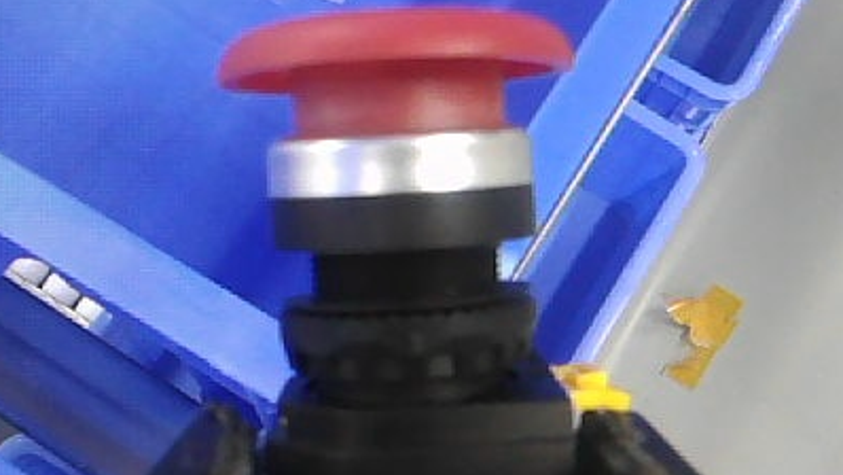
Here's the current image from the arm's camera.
How long is the red cap at pixel <426, 68>, measured along its longest visible side? Round it. Answer: 4 cm
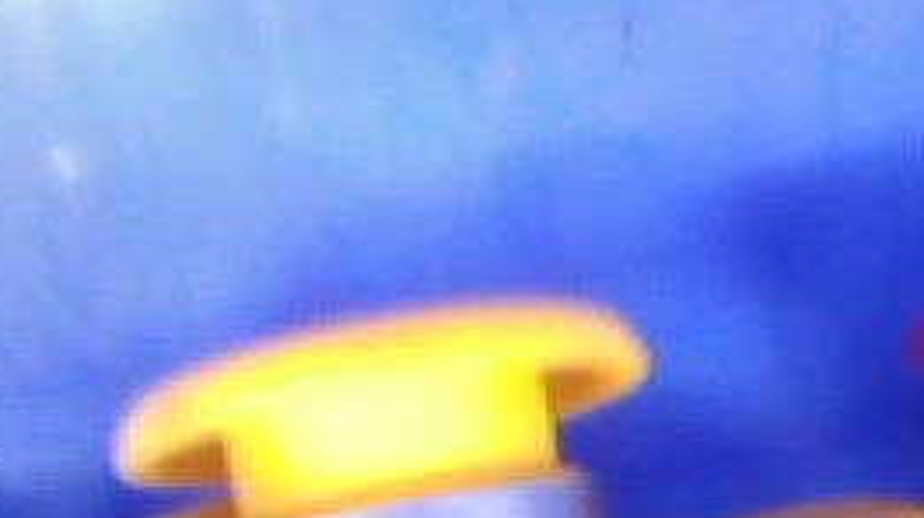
How long is the yellow button at pixel <442, 397>, measured along its longest visible side? Round it. Answer: 4 cm
